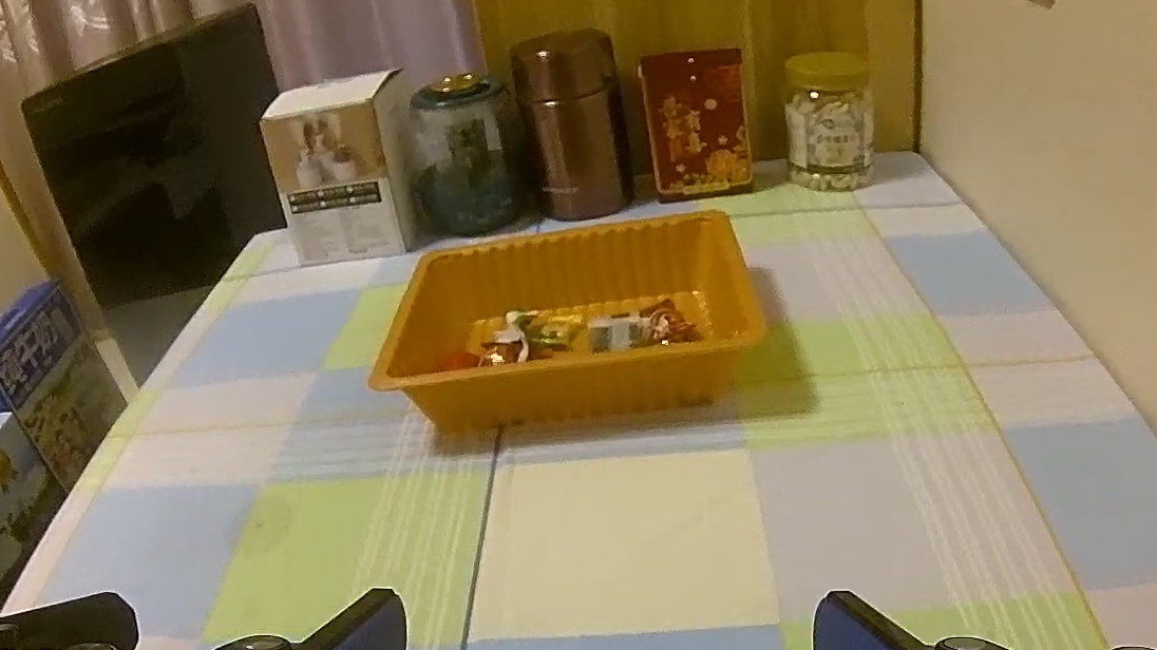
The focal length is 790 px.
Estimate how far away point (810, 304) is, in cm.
64.6
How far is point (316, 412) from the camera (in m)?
0.615
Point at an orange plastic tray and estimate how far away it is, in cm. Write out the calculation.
Pixel: (581, 396)
Edge pixels: (380, 350), (760, 303)
Size in the image = √((760 − 380)² + (350 − 303)²) = 383 px
Physical size ≈ 27.2 cm
Depth = focal length × physical size ÷ size in the image = 790 × 27.2 ÷ 383 = 56.1 cm
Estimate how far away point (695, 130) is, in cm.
78.9
